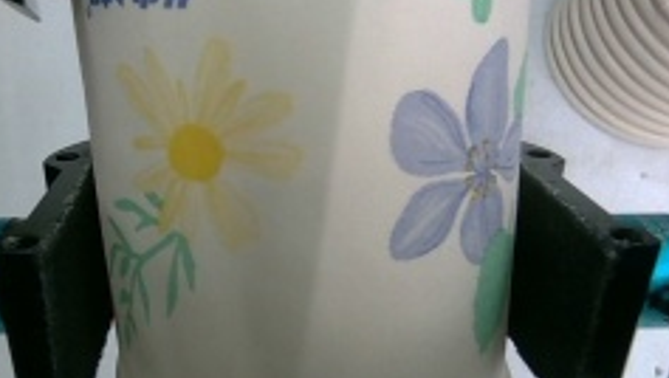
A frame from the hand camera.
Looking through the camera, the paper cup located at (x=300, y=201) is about three inches away.
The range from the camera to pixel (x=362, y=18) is three inches.
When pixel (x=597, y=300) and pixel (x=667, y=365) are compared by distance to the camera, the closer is pixel (x=597, y=300).
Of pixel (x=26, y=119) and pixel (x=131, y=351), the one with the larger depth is pixel (x=26, y=119).
